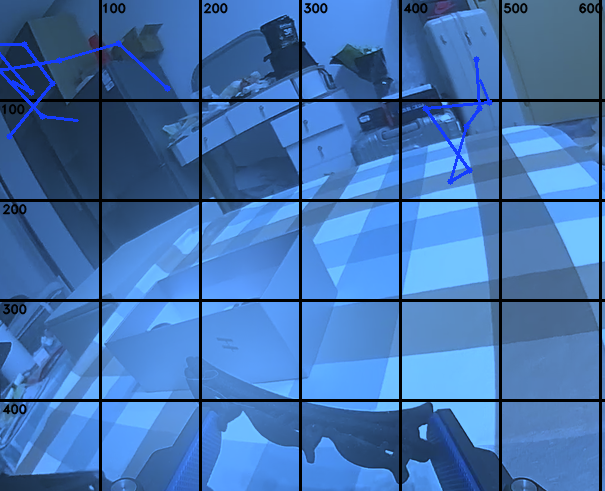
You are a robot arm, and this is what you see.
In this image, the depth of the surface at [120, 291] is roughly 0.56 m.
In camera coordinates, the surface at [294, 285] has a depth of 0.24 m.
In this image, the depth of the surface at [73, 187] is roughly 2.39 m.
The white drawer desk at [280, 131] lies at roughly 1.81 m from the camera.
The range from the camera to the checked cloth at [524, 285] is 0.20 m.
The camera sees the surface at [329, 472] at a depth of 0.15 m.
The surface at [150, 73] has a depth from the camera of 2.10 m.
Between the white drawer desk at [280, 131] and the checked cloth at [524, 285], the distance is 1.73 m.
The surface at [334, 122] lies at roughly 1.72 m from the camera.
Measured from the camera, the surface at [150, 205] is 2.21 m away.
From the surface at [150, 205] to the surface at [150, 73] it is 0.89 m.
